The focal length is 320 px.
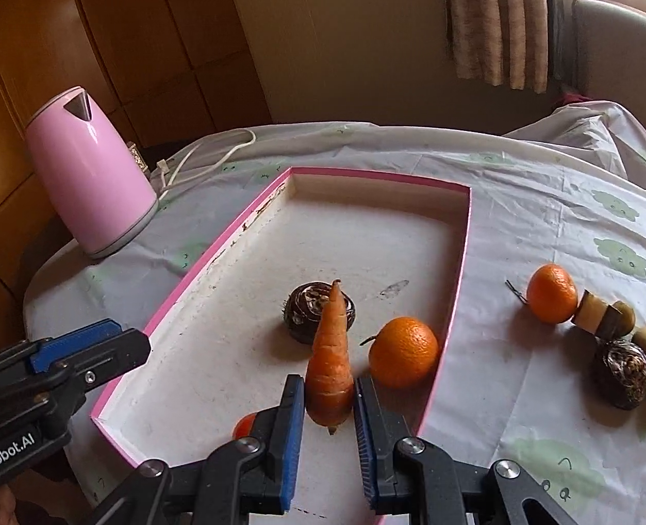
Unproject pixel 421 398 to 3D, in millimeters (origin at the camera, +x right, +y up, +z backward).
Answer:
(55, -74, -157)

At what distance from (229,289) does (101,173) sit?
0.886 ft

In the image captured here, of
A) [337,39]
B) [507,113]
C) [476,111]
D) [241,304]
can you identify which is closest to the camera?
[241,304]

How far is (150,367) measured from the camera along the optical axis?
20.1 centimetres

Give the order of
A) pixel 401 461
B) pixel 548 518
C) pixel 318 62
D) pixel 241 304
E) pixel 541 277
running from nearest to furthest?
pixel 548 518 < pixel 401 461 < pixel 541 277 < pixel 241 304 < pixel 318 62

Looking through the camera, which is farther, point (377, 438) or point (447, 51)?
point (447, 51)

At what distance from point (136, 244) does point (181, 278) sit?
5.85 inches

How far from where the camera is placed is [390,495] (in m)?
0.060

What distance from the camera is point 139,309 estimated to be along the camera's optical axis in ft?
0.870

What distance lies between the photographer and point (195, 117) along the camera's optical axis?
1267mm

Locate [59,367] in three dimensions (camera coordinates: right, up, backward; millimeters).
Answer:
(-106, -38, -89)

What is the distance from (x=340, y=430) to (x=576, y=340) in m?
0.170

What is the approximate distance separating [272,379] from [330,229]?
146mm

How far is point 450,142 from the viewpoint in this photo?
35.9 centimetres

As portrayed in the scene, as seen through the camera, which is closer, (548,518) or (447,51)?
(548,518)

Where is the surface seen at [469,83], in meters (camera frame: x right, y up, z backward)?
(0.521, 0.669, -0.931)

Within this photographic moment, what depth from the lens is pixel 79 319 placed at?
28.5cm

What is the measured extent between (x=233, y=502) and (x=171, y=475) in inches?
0.84

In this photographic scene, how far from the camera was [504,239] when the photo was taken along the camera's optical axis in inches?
9.45

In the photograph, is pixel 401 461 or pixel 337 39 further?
pixel 337 39

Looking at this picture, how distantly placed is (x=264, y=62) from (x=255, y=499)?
178.2 cm

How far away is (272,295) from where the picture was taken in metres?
0.237

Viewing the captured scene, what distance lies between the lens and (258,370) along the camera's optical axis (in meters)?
0.192
